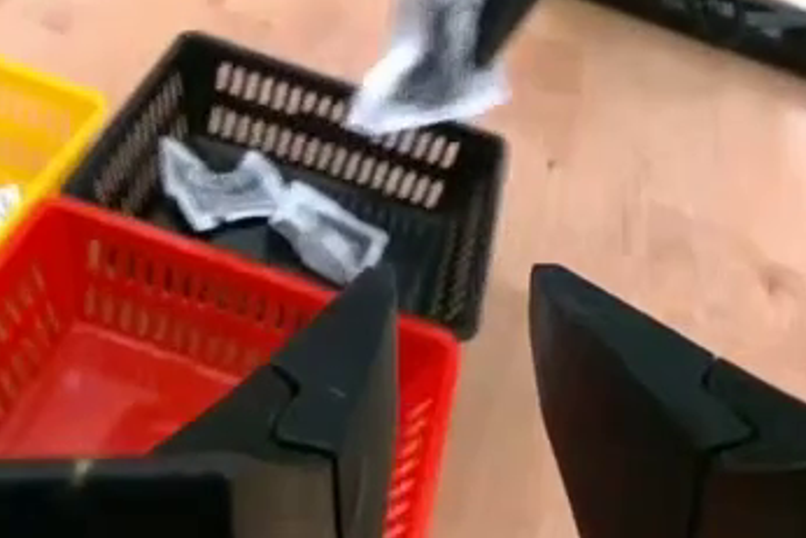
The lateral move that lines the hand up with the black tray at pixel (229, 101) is eight centimetres left.
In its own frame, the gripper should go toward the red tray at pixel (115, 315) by eleven centimetres left and ten centimetres down.
